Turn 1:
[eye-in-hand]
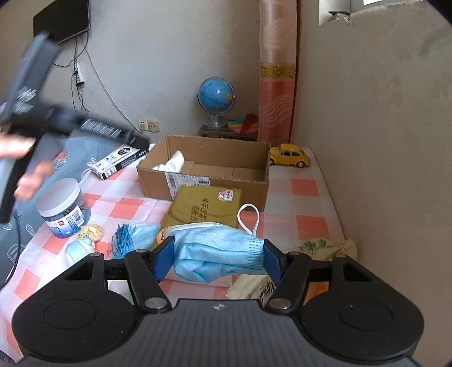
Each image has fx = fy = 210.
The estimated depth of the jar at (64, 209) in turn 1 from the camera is 0.283 m.
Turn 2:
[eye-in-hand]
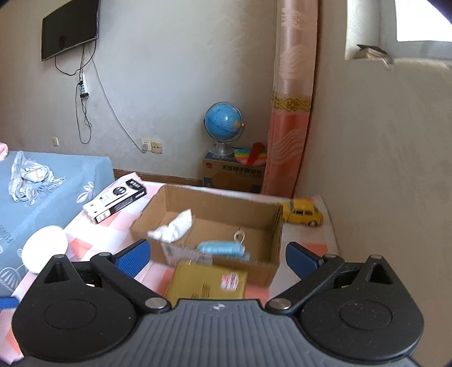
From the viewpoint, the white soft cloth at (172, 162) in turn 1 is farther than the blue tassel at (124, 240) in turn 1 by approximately 0.113 m.
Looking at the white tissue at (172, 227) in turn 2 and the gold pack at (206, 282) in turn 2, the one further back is the white tissue.
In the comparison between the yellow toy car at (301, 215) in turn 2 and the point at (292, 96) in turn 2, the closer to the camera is the yellow toy car at (301, 215) in turn 2.
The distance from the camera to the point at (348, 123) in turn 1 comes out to 0.311 m.
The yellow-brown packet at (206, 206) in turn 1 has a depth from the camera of 0.278 m.
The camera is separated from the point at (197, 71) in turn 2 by 1.061 m.
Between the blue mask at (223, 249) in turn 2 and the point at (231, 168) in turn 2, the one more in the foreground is the blue mask at (223, 249) in turn 2.
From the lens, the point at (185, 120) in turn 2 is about 1.240 m away.
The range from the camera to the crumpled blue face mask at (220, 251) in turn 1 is 0.126 m.
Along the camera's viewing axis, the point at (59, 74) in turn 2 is 1.146 m out.
